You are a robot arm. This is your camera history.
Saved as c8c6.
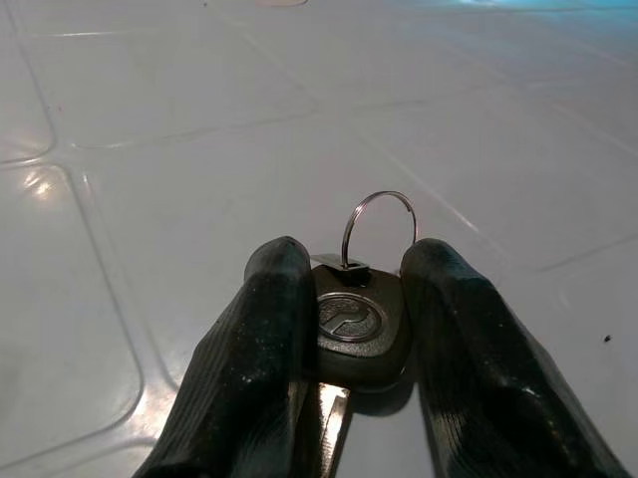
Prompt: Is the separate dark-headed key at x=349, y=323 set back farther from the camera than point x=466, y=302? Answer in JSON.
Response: {"answer": true}

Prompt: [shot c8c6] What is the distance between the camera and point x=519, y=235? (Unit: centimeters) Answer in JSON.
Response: {"answer_cm": 15.0}

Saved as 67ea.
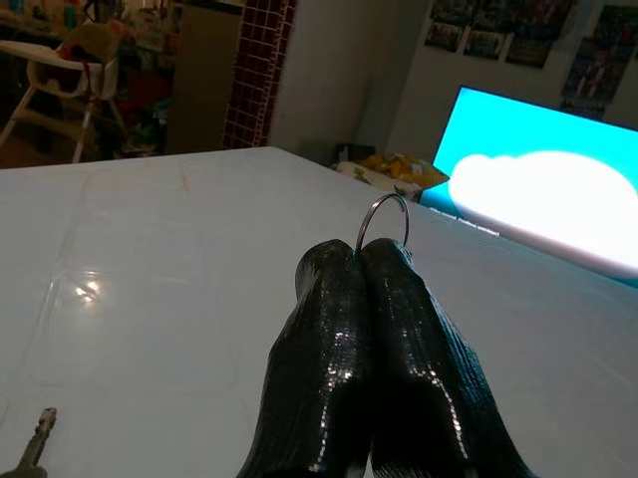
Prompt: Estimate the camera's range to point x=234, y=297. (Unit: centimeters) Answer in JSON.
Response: {"answer_cm": 31.7}

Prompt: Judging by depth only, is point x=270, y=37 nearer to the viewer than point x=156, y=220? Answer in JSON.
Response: {"answer": false}

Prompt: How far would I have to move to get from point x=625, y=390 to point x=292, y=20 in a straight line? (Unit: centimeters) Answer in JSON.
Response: {"answer_cm": 134.7}

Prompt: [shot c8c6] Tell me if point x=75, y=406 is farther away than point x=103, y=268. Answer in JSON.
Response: {"answer": false}

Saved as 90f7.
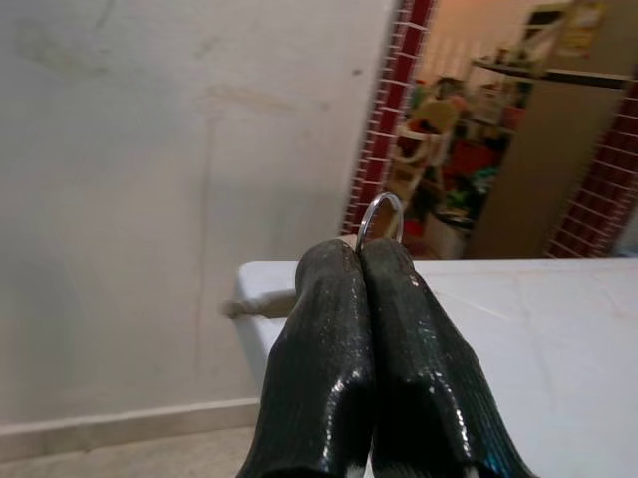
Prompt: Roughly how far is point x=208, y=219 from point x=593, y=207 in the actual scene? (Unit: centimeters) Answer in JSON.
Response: {"answer_cm": 119.5}

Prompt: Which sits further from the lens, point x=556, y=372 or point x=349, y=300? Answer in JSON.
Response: {"answer": "point x=556, y=372"}

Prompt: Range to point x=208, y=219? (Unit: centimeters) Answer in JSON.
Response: {"answer_cm": 80.8}

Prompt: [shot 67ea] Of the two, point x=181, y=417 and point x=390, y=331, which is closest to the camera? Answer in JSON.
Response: {"answer": "point x=390, y=331"}

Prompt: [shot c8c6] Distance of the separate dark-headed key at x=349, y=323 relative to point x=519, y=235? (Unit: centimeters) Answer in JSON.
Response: {"answer_cm": 9.1}

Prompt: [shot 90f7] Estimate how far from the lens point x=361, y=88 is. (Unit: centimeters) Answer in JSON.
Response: {"answer_cm": 81.0}

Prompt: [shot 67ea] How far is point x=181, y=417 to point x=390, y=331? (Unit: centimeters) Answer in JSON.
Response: {"answer_cm": 17.6}

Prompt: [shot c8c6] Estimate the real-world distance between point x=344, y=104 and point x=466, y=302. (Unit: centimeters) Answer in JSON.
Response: {"answer_cm": 15.4}

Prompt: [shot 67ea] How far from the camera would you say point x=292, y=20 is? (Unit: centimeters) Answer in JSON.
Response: {"answer_cm": 133.2}

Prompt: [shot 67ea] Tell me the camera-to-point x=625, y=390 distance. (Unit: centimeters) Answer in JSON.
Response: {"answer_cm": 35.2}

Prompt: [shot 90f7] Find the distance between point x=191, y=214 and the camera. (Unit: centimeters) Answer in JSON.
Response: {"answer_cm": 79.3}

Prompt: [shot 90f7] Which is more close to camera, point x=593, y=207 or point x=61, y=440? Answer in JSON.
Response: {"answer": "point x=61, y=440"}

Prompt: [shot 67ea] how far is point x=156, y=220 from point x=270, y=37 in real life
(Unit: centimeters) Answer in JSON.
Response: {"answer_cm": 110.4}

